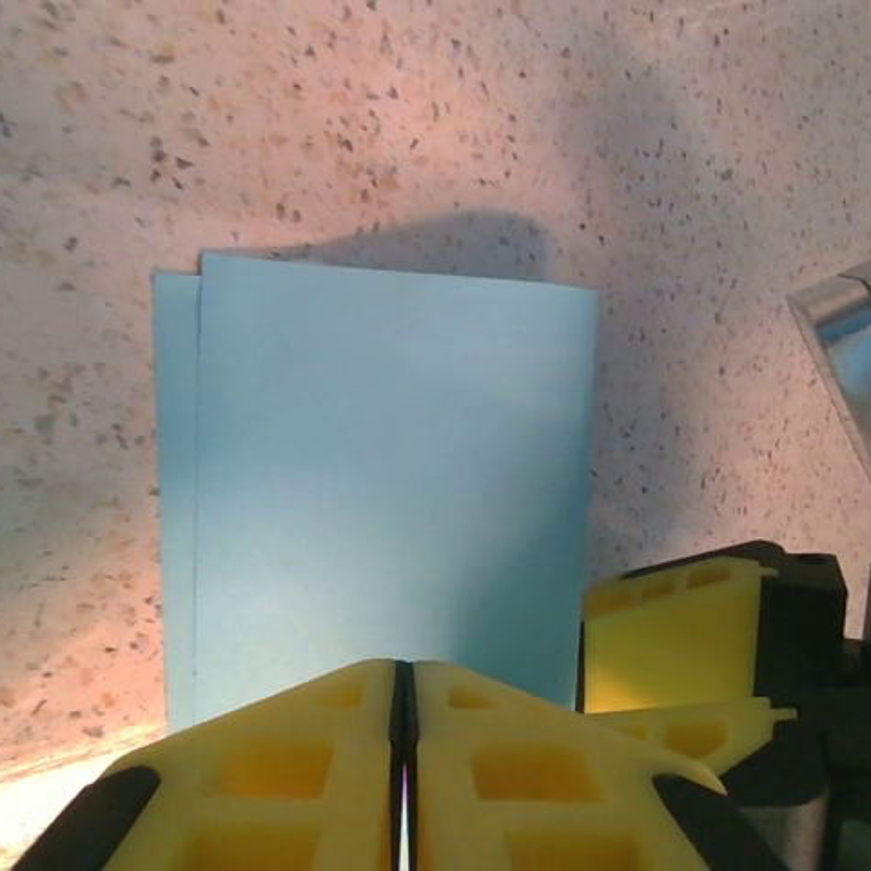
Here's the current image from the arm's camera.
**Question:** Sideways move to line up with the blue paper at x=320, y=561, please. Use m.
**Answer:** left: 0.016 m

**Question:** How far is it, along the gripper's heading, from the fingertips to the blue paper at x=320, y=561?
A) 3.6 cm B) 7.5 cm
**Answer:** A) 3.6 cm

